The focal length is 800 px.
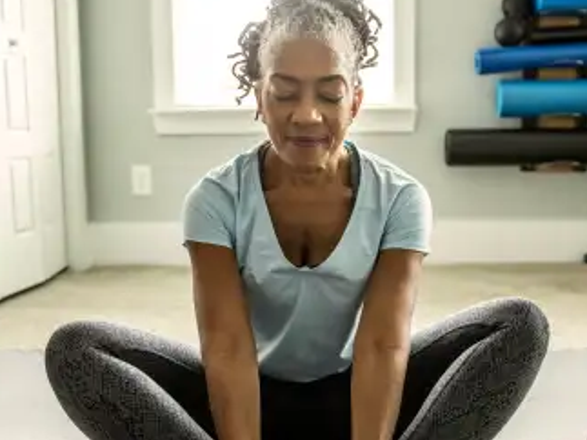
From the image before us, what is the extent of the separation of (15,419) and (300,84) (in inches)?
37.9

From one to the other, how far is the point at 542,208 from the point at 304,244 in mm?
2347

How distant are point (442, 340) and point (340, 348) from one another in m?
0.15

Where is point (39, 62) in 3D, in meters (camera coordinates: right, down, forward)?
(-0.92, -0.57, 2.99)

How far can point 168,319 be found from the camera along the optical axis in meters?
2.37

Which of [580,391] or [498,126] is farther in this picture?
[498,126]

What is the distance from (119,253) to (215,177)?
231cm

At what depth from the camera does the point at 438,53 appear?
3.20m

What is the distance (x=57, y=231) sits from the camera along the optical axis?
314cm

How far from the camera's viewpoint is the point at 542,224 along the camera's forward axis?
325 centimetres

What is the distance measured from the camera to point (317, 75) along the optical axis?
3.34 ft

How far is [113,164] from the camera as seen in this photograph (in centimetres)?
334

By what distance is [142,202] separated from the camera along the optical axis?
131 inches

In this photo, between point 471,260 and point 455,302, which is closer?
point 455,302

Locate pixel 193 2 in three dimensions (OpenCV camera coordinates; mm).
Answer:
(-396, -868, 3255)

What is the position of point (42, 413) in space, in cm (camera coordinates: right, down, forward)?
(-49, 38, 161)

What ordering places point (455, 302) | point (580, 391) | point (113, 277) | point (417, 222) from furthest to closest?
point (113, 277)
point (455, 302)
point (580, 391)
point (417, 222)

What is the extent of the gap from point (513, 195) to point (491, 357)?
2.34 meters

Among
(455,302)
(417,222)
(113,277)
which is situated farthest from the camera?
(113,277)

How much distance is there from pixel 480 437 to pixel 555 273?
210cm

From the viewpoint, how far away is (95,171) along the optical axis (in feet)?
11.0

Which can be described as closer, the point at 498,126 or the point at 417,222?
the point at 417,222

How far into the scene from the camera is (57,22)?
314 cm
